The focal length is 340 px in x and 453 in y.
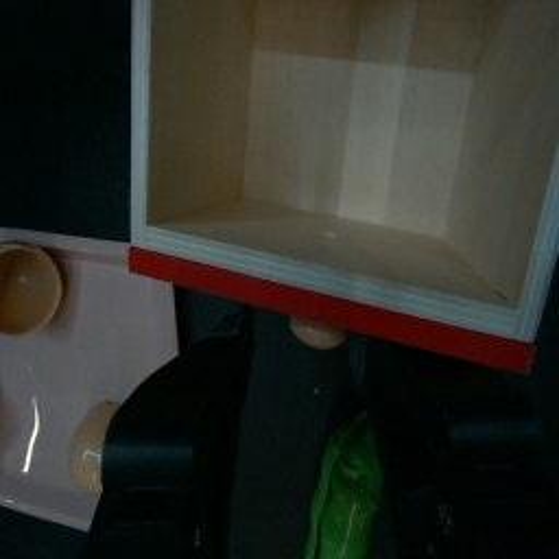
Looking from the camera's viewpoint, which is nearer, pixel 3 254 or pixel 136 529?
pixel 136 529

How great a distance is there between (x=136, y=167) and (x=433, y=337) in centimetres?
8.8

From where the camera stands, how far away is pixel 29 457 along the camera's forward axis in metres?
0.242

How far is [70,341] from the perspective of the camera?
0.220 meters

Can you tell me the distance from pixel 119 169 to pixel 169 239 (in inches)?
4.76

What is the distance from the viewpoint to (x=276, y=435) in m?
0.194

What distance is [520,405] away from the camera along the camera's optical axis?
0.073 metres

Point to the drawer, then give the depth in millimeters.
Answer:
(328,156), 165 millimeters

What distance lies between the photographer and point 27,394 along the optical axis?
236 millimetres

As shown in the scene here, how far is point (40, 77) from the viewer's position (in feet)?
0.670

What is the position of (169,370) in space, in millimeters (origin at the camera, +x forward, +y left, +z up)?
(93, 31, -19)

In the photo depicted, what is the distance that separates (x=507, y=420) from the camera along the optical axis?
7.1cm

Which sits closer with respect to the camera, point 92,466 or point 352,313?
point 352,313

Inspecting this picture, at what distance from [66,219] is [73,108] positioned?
5.0 cm

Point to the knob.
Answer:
[317,335]

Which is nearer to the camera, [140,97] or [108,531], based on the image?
[108,531]

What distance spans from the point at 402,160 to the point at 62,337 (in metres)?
0.220

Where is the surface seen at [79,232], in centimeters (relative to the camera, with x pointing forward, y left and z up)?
(20.9, 12.4, 2.1)

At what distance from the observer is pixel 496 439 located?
2.79 inches
